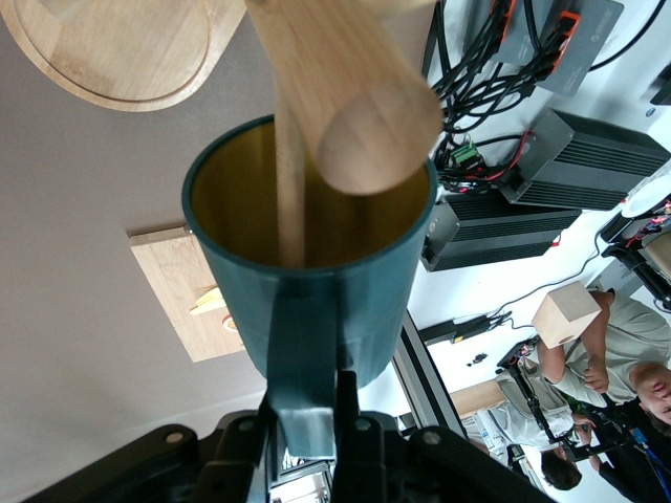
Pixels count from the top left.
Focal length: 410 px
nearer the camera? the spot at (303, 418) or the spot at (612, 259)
The spot at (303, 418).
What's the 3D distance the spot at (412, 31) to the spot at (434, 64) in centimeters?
4.7 cm.
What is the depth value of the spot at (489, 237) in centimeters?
61.5 cm.
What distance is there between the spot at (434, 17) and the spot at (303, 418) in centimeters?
38.3 cm.
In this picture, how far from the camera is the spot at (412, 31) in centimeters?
37.0 cm.
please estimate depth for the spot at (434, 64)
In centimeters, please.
40.6 cm.
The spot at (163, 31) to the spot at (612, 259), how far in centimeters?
111.5 cm.
